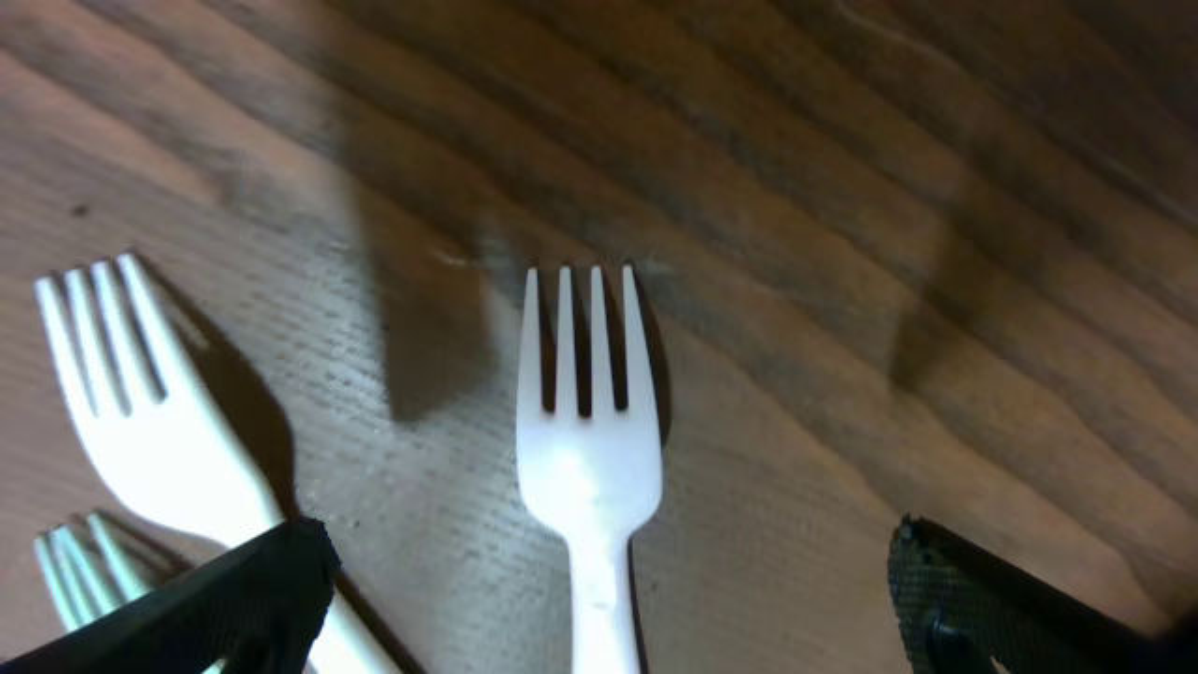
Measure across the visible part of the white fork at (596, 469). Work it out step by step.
True size ≈ 2.7 cm
Edges: (517, 469), (661, 469)
Apparent size = 661 − 517 = 144 px
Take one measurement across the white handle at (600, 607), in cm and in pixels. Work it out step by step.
True size ≈ 1.3 cm
Edges: (573, 608), (631, 606)
Apparent size = √((631 − 573)² + (608 − 606)²) = 58 px
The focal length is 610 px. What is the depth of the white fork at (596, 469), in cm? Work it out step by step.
Depth = focal length × true size ÷ apparent size = 610 × 2.7 ÷ 144 = 11.4 cm
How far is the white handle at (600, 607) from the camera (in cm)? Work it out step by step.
Depth = focal length × true size ÷ apparent size = 610 × 1.3 ÷ 58 = 13.7 cm
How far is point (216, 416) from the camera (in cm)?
10.7
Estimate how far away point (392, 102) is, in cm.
8.8
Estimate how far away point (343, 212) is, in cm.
9.5
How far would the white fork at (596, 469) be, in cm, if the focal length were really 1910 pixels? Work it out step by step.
Depth = focal length × true size ÷ apparent size = 1910 × 2.7 ÷ 144 = 35.8 cm
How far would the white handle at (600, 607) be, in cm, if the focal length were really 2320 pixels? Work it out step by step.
Depth = focal length × true size ÷ apparent size = 2320 × 1.3 ÷ 58 = 52.0 cm
